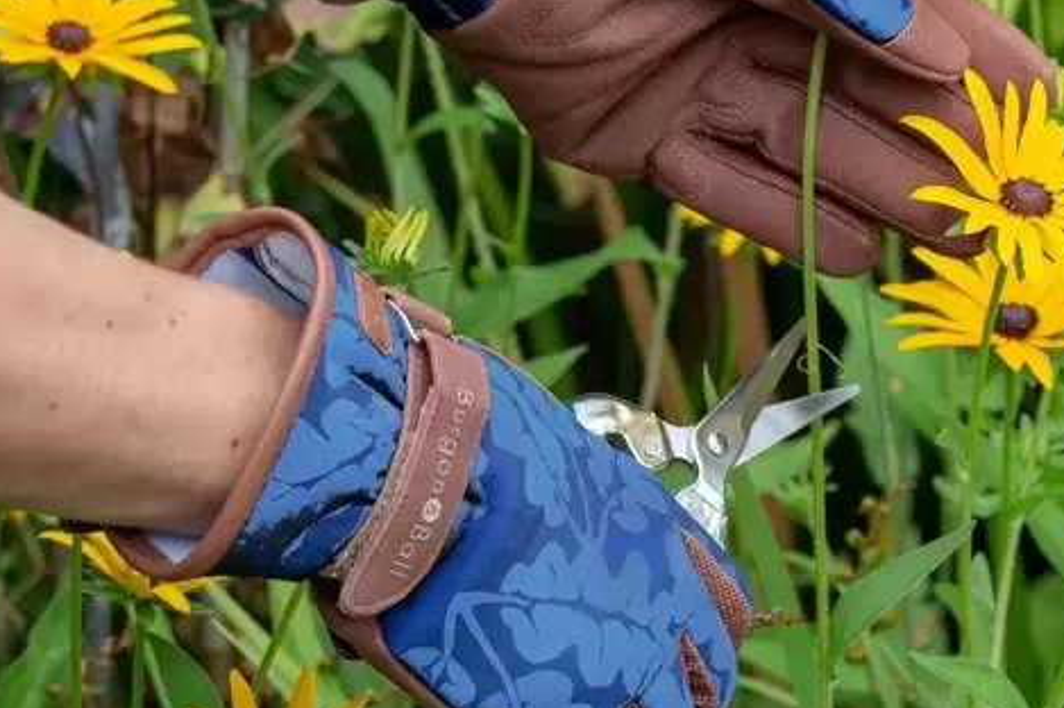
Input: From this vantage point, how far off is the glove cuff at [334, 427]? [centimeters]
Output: Close to 78.2 cm.
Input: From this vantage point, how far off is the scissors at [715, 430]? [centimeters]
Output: Close to 90.2 cm.
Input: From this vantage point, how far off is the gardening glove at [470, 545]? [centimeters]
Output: Close to 80.9 cm.
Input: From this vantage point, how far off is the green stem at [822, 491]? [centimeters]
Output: Close to 81.1 cm.
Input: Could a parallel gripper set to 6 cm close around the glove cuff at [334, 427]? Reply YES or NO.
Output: NO.
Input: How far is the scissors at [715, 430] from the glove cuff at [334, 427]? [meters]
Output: That's roughly 0.156 m.
